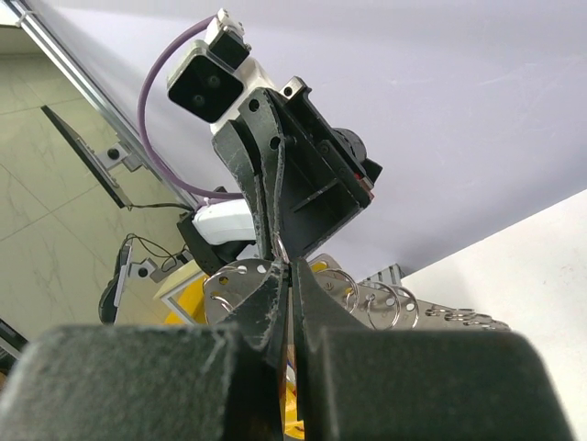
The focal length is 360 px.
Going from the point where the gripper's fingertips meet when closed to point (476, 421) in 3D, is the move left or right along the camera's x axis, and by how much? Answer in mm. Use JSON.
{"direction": "right", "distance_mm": 16}

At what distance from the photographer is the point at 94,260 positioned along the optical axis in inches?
101.47

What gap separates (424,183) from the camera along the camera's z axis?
73.5 cm

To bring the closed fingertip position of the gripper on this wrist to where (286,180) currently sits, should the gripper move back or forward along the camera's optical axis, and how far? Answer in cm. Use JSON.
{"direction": "forward", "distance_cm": 5.9}

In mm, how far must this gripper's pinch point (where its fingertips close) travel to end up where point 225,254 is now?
405

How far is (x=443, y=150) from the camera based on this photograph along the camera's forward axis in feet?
2.294

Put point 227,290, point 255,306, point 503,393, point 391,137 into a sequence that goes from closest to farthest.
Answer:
point 503,393
point 255,306
point 227,290
point 391,137

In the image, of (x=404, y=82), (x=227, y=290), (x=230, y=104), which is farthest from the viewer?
(x=404, y=82)

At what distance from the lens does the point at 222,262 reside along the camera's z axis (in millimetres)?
541

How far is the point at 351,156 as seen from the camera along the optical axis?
9.16 inches

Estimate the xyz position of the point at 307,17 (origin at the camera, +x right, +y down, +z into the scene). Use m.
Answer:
(0.023, -0.363, 0.628)

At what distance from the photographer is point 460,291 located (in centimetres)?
62.9

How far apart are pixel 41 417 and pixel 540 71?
790 millimetres

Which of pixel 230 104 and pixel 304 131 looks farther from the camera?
pixel 230 104

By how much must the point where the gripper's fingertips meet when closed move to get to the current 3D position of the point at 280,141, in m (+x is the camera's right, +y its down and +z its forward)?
(-0.007, -0.064, 0.057)

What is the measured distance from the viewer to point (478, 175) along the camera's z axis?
2.337 feet

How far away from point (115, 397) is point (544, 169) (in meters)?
0.836

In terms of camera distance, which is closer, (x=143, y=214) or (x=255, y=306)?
(x=255, y=306)

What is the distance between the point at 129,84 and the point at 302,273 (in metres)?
0.742

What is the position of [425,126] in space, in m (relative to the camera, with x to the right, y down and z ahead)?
(0.250, -0.185, 0.683)

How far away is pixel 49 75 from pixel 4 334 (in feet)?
6.829

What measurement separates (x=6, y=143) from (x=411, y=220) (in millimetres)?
2709

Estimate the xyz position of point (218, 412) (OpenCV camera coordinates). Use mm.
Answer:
(-6, 16, 29)

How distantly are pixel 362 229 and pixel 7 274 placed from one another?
2.215 meters

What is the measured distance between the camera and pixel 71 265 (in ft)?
7.889

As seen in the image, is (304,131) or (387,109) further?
(387,109)

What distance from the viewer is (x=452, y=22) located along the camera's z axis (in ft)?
1.970
